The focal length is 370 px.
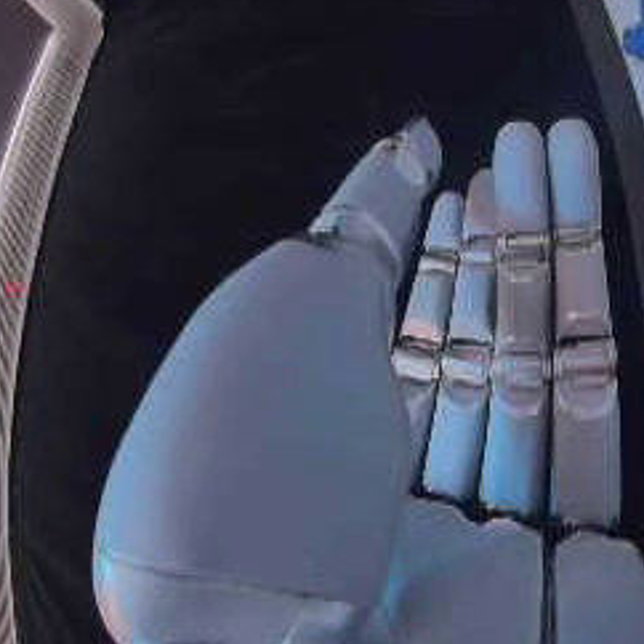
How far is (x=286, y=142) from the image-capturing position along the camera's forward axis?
797 mm

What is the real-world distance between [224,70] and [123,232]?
49.9 cm

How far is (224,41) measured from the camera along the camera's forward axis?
958 mm

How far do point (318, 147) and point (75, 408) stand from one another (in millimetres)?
968

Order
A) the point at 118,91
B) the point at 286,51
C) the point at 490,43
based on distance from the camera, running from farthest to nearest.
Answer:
1. the point at 118,91
2. the point at 286,51
3. the point at 490,43

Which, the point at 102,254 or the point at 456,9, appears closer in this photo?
the point at 456,9

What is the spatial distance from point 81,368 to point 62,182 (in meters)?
0.717

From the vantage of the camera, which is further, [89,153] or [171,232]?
[89,153]

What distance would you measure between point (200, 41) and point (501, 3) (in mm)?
918

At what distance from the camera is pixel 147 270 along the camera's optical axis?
93.5cm

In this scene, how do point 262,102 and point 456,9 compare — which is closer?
point 456,9

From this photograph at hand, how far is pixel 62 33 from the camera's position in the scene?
1199 mm

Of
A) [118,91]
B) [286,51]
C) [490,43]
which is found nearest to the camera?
[490,43]

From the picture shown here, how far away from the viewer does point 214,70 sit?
95.0 cm

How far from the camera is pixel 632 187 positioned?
0.744ft

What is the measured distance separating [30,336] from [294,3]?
4.537 ft

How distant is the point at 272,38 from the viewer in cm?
87.5

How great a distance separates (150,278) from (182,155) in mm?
291

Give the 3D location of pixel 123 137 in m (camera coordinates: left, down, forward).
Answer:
(0.709, -0.505, 1.097)

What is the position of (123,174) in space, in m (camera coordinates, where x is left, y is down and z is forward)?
(0.668, -0.380, 1.060)

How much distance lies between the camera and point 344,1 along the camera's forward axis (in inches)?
31.35

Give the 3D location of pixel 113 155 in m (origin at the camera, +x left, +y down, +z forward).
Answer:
(0.752, -0.456, 1.108)

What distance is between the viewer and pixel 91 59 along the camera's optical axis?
4.382 ft
